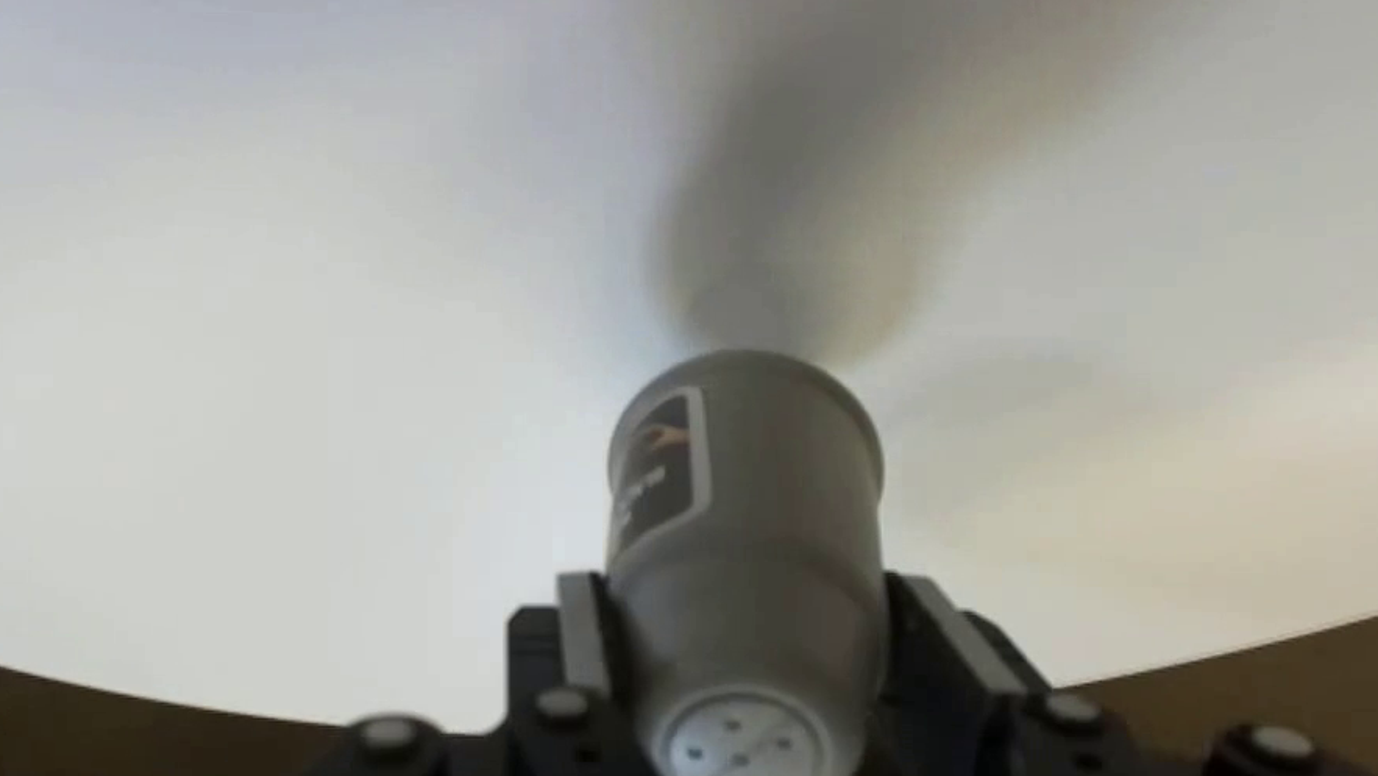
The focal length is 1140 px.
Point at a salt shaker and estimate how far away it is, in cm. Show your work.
Position in the image: (752, 511)
Edges: (611, 594), (884, 583)
Span in pixels = √((884 - 611)² + (594 - 583)²) = 273 px
Actual span ≈ 3.7 cm
Distance = focal length × actual span / span in pixels = 1140 × 3.7 / 273 = 15.5 cm
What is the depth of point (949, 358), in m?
0.224
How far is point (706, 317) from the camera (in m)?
0.225
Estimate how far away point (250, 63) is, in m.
0.209
